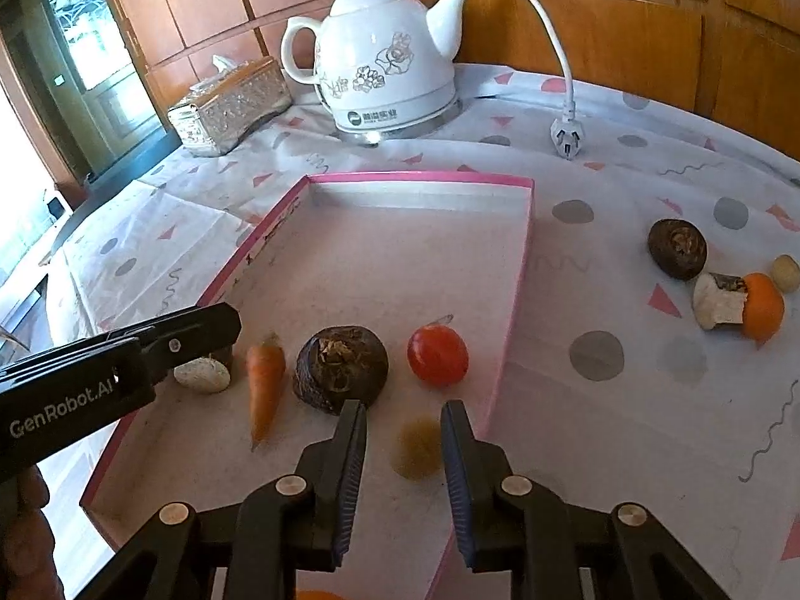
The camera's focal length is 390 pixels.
Which direction should the small tan fruit at pixel (418, 448) be nudged, left or right, to bring it sideways toward the carrot in the picture?
A: right
B: left
B
Which half of the picture (right or left) would you mask so that the carrot stays visible?
A: right
B: left
A
Suppose a laser rangefinder on the camera measures both. Which reflection returns later, the dark round fruit at pixel (342, 366) or the white kettle?
A: the dark round fruit
B: the white kettle
B
